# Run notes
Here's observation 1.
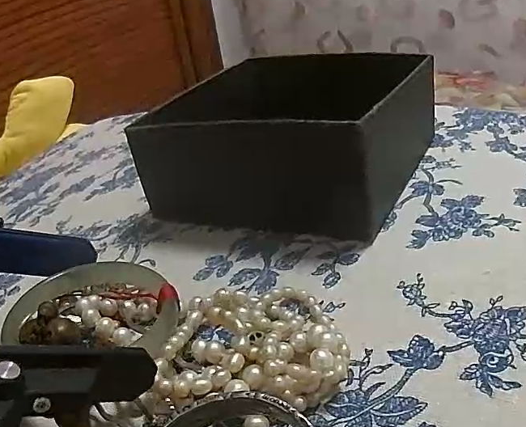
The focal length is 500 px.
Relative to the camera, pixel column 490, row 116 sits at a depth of 335 mm.
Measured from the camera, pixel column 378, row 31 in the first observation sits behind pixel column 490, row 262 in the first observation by 1878 mm.
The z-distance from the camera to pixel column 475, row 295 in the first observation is 176 mm.
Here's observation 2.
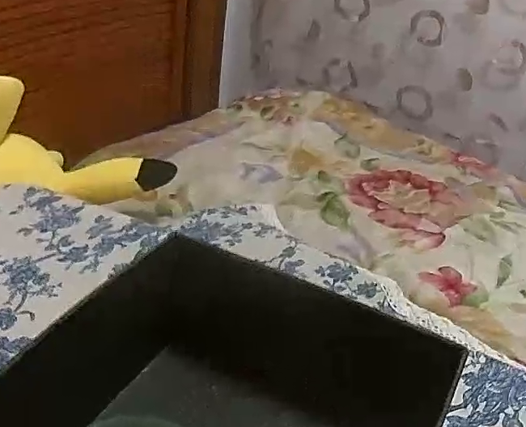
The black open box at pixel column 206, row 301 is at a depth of 210 mm.
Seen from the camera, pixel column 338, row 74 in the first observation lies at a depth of 312 mm.
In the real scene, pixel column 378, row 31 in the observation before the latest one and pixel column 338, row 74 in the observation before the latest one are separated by 1951 mm, point to point.
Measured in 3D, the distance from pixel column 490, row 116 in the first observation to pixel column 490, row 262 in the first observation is 186 mm.
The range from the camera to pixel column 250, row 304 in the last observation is 198 mm.
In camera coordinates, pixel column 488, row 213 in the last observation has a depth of 1011 mm.
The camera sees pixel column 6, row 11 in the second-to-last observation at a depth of 887 mm.
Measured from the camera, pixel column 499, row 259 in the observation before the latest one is 193 mm away.
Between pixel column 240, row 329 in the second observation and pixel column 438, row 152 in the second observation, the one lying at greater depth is pixel column 438, row 152 in the second observation.
